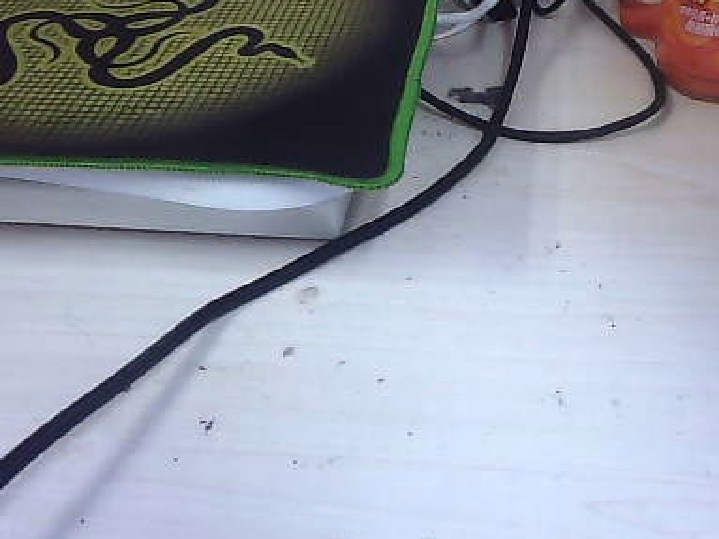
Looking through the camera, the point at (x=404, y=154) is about 284 millimeters away.
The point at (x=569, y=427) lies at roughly 267 millimeters from the camera.
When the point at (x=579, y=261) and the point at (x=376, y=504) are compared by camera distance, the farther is the point at (x=579, y=261).
